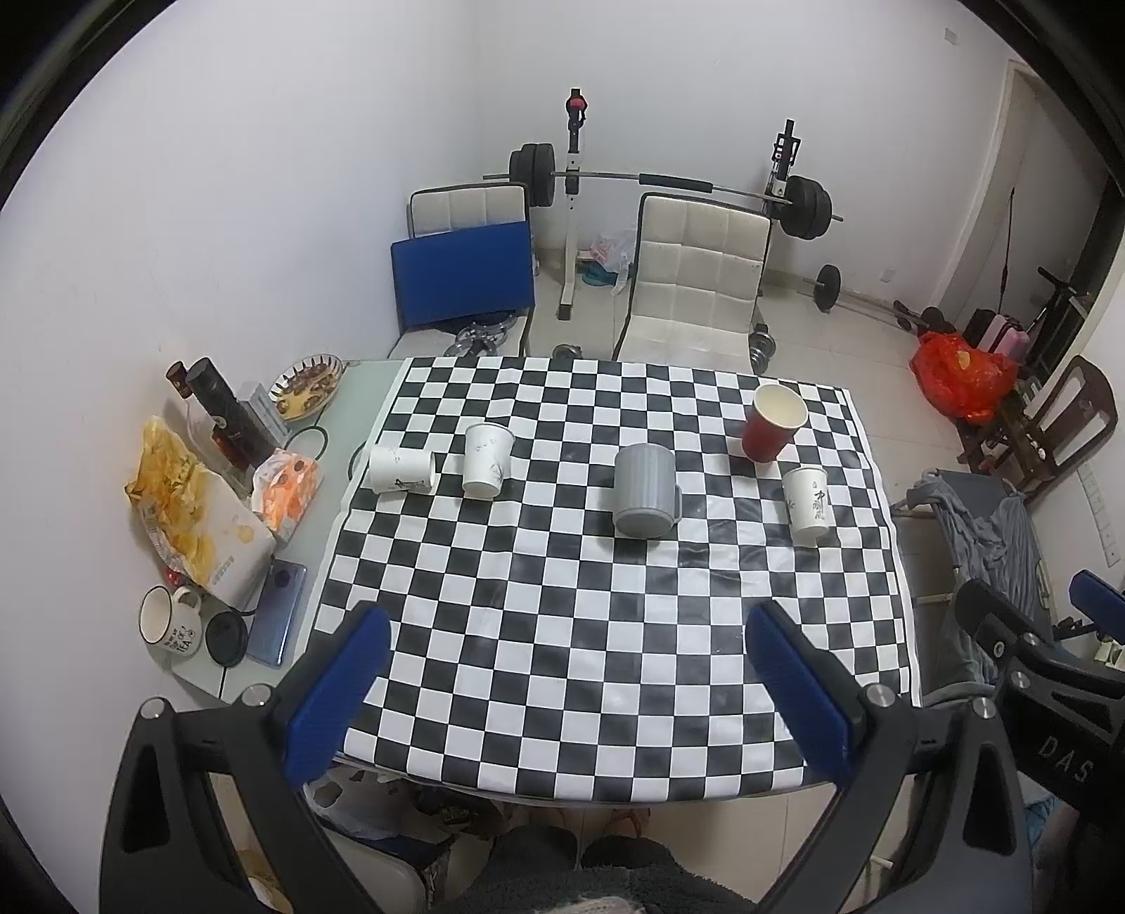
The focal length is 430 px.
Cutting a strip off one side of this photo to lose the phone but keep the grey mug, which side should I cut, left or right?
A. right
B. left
B.

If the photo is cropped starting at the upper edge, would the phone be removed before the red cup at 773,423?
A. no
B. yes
A.

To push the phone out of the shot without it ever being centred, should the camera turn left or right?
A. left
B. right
B.

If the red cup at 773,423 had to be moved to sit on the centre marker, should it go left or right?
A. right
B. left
B.

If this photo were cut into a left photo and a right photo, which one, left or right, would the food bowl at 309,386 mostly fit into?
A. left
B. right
A.

